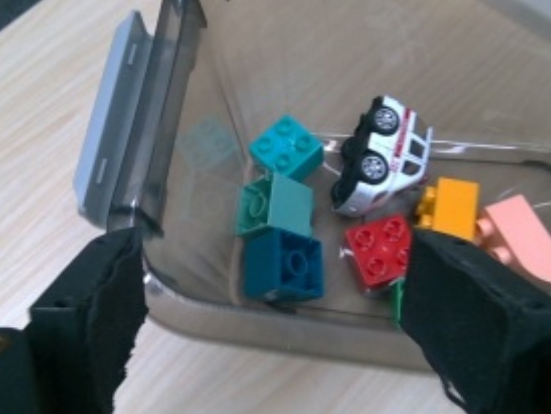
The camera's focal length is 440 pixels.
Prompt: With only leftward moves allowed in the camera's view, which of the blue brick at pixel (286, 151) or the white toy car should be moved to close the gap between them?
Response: the white toy car

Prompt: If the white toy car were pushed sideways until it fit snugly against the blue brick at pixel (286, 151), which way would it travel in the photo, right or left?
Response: left

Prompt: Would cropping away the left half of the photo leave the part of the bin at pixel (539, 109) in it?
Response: yes

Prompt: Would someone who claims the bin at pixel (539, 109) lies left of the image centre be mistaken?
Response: yes

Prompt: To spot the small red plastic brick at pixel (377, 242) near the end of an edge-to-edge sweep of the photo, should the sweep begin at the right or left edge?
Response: left

